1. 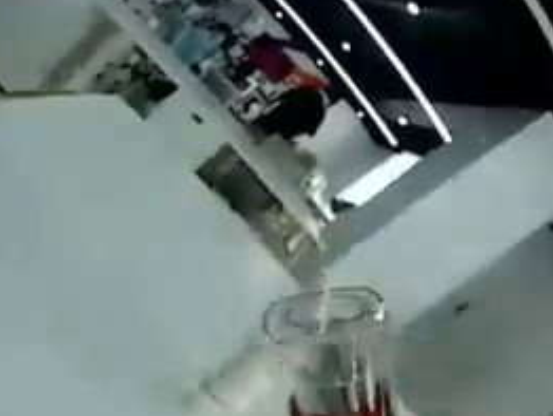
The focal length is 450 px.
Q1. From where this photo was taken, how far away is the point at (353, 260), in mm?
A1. around 2714 millimeters

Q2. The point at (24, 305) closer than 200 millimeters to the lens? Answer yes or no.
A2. no

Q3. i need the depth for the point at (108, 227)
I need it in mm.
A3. around 511 millimeters

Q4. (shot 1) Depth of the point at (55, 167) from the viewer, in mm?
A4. around 504 millimeters

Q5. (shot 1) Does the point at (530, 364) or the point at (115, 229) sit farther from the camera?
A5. the point at (530, 364)

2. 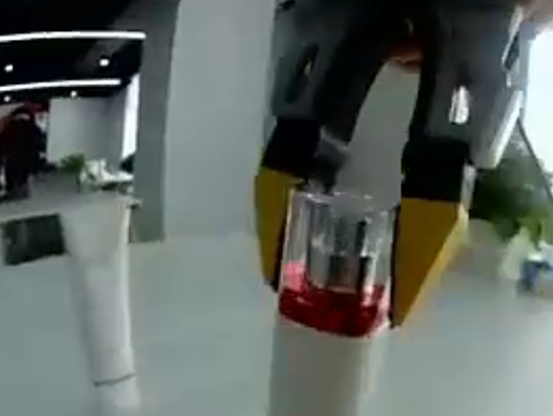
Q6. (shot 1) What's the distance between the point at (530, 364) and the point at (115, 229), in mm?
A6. around 2926 millimeters

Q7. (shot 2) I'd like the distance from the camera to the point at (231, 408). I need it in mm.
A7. around 373 millimeters

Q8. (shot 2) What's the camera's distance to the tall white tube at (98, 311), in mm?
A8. around 342 millimeters

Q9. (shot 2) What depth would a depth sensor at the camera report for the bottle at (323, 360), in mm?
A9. around 152 millimeters

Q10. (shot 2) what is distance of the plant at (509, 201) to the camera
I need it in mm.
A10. around 962 millimeters

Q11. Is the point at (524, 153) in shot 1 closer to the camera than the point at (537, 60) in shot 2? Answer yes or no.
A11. no

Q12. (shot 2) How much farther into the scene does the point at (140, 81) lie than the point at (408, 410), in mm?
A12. around 2611 millimeters

